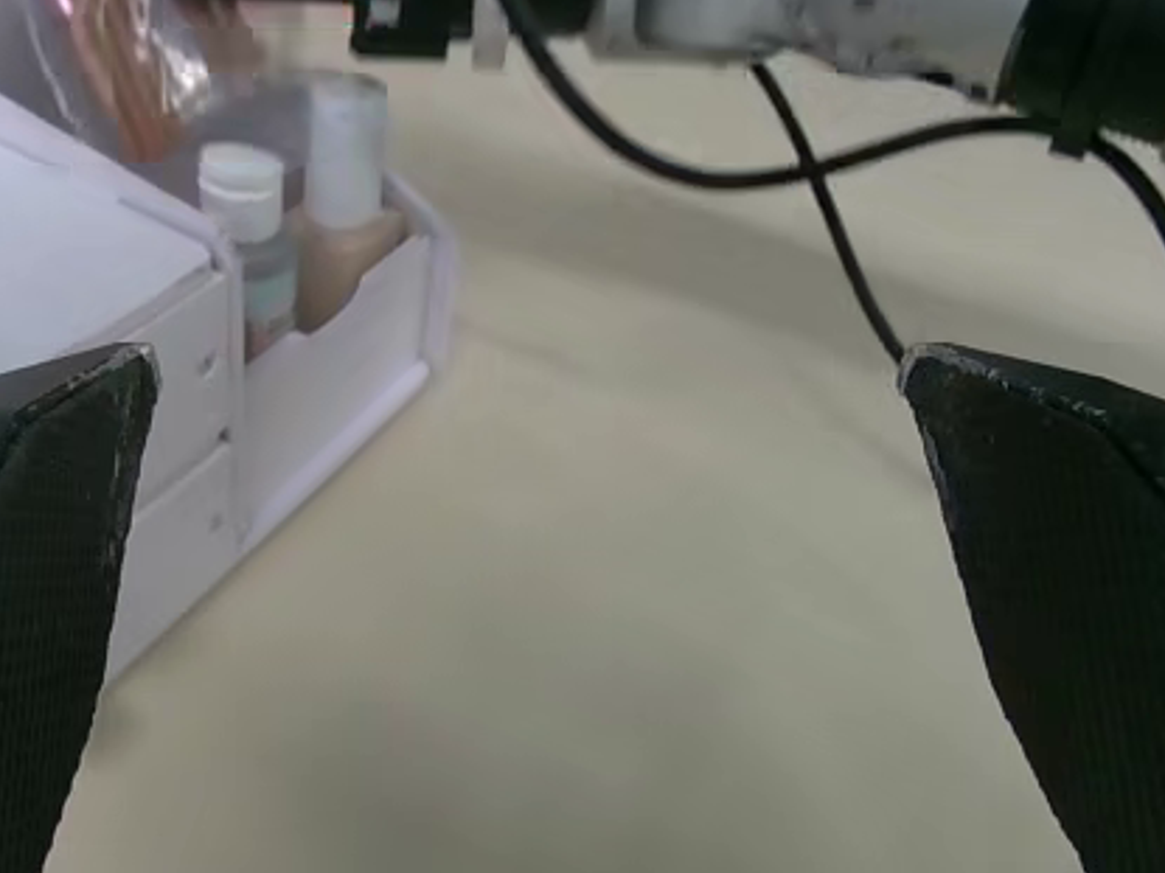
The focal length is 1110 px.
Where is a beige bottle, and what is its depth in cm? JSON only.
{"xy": [355, 234], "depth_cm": 35.3}
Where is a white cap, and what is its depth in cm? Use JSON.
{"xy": [242, 178], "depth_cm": 30.1}
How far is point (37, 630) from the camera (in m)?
0.07
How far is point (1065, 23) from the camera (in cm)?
27.6
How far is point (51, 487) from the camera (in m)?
0.08
